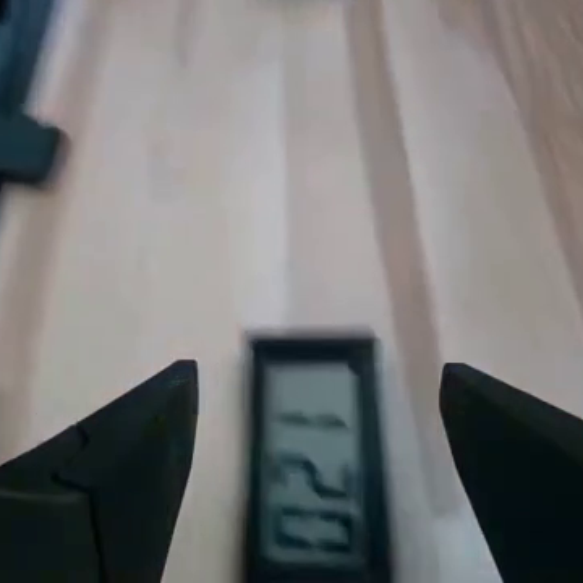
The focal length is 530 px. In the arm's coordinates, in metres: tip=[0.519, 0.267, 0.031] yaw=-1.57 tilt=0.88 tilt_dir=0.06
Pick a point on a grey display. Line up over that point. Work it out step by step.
Grey display: pixel (310, 470)
Spot straight below the gripper: (320, 416)
Offset right in the picture ~ -0.003 m
Offset up in the picture ~ -0.012 m
Picture right, in the arm's axes = (cos(yaw), sin(yaw)) = (cos(-1.57), sin(-1.57)) = (0.001, -1.000)
Picture up, in the arm's axes = (-sin(yaw), cos(yaw)) = (1.000, 0.001)
Move = offset right * picture right + offset up * picture up = -0.003 * (0.001, -1.000) + (-0.012) * (1.000, 0.001) = (-0.012, 0.003) m
New position = tip + move = (0.519, 0.267) + (-0.012, 0.003) = (0.507, 0.270) m
Distance to move = sqrt((-0.012)**2 + 0.003**2) = 0.012 m
Lined up to begin with (within 0.02 m)? 0.012 < 0.02, so yes
